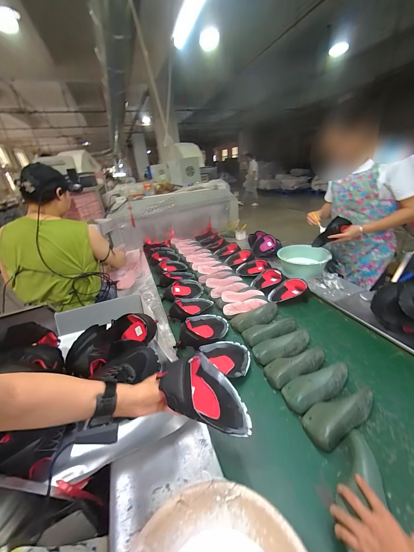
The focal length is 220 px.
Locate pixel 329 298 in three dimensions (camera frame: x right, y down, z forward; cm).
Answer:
(66.1, 11.9, 115.4)

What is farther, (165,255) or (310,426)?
(165,255)

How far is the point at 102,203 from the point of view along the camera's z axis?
80.00 inches

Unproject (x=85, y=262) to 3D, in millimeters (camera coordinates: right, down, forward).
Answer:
(-585, -68, 1052)

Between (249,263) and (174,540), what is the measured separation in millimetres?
1356

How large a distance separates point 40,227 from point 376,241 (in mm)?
1675

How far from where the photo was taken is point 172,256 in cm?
183.6

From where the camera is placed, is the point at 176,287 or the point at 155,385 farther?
the point at 176,287

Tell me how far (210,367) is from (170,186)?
7.645 ft

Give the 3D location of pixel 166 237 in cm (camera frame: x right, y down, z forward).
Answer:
(-42.8, -42.0, 231.1)

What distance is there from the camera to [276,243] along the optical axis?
172.6cm

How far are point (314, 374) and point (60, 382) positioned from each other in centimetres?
70.2

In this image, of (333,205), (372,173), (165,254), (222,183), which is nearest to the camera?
(372,173)

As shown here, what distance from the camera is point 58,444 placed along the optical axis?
1.833 feet

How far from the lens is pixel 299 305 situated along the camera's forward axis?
3.739ft

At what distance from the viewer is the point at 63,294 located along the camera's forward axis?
41.49 inches

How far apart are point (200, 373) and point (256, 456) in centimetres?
28.9

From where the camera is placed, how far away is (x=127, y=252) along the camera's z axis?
1.977 metres

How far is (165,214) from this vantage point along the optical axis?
2132 mm

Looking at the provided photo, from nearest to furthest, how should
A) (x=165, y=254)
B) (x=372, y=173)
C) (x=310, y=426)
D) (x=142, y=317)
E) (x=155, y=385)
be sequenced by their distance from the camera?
(x=155, y=385), (x=310, y=426), (x=142, y=317), (x=372, y=173), (x=165, y=254)

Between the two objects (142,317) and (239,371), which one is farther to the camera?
(142,317)

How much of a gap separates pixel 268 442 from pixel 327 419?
0.590ft

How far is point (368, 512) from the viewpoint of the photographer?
1.314 feet
